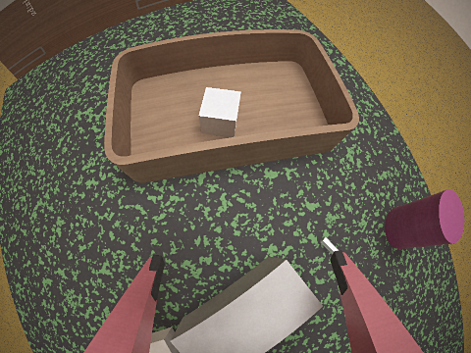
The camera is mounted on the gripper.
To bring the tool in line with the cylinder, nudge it right.
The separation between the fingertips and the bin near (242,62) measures 23.1 centimeters.
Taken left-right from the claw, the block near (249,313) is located 0.2 centimeters to the right.
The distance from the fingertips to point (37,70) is 43.5 centimeters.
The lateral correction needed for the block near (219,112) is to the left.
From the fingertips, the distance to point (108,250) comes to 14.5 centimeters.
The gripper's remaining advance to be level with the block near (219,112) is 11.7 centimeters.
